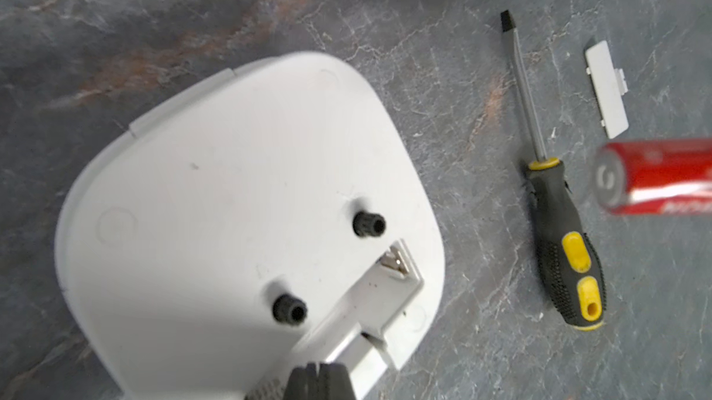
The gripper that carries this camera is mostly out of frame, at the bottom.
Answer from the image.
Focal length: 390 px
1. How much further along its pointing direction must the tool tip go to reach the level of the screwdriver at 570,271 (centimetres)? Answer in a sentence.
Only counting the approach direction, the screwdriver at 570,271 is forward of the fingertip plane by 8.9 centimetres.
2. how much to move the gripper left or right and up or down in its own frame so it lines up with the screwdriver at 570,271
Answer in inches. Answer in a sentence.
In the tool frame, pointing the fingers straight at the screwdriver at 570,271 calls for a shift of 5.0 inches right and 1.6 inches down.
